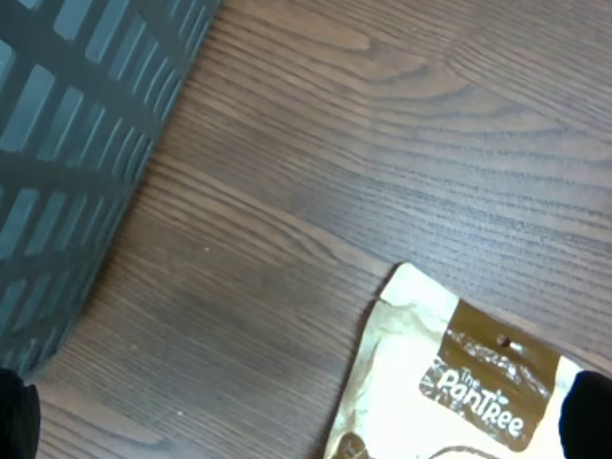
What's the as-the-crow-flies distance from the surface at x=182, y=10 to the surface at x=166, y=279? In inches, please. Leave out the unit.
6.5
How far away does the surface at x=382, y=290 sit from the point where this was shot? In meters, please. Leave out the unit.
0.329
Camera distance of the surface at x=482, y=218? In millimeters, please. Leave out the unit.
329
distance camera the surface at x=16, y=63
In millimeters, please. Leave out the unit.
129
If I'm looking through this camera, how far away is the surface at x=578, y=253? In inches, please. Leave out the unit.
12.9
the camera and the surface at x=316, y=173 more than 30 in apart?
No.
